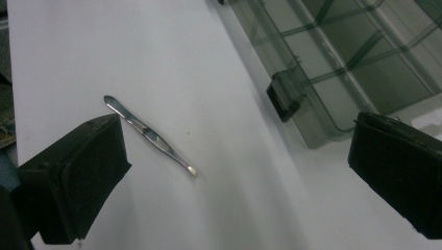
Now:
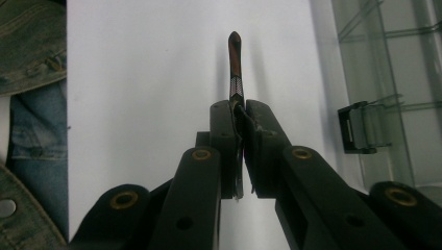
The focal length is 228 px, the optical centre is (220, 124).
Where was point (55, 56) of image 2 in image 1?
[0, 126]
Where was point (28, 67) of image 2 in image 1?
out of view
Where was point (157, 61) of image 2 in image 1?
[105, 89]
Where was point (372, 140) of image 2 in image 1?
[292, 95]
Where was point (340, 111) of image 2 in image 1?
[268, 91]
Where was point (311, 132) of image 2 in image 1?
[252, 115]
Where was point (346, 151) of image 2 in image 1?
[283, 119]
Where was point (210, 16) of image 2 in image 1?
[145, 46]
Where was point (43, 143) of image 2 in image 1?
out of view
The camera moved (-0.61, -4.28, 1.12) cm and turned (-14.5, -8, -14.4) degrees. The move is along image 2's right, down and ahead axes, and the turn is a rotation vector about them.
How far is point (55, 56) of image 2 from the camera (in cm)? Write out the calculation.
Match in image 1: (0, 126)
Lens distortion: small
Without the rotation = (0, 126) rotated by (14.5, 8, 14.4) degrees = (57, 22)
Parallax in y = 22 - 56 = -34 px
Pixels from centre = 22 - 124 = -102 px
Depth = (focal length × move down - pixels from centre × move ahead) / parallax = (228 × (-4.28) - (-102) × 1.12) / (-34) = (-975.84 - (-114.24)) / (-34) = -861.6 / (-34) = 25.3 cm
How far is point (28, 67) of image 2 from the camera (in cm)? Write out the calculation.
Match in image 1: out of view, so can't triangulate
Estimated depth ≈ 25.3 cm
